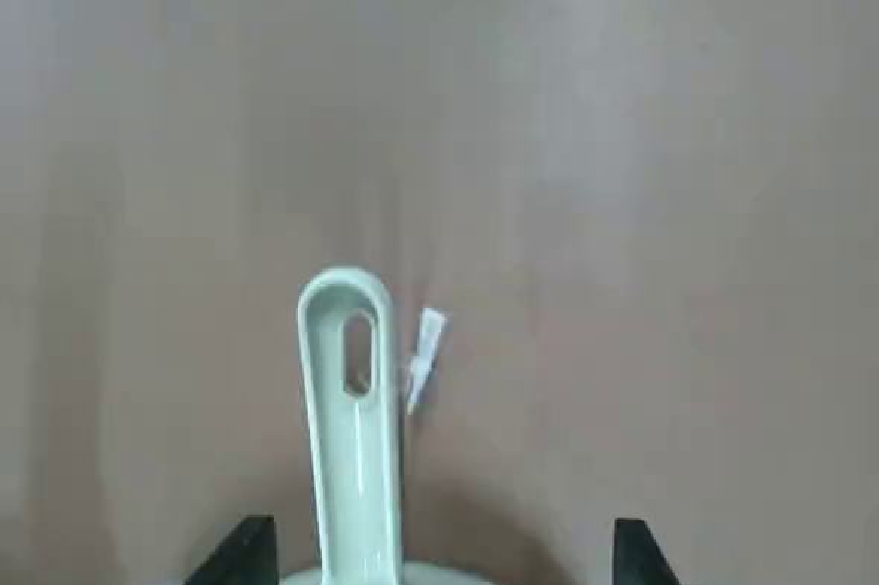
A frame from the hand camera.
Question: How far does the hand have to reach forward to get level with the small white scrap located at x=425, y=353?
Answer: 5.1 inches.

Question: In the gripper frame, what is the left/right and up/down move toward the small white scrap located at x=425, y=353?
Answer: Left 0.8 inches, then up 1.1 inches.

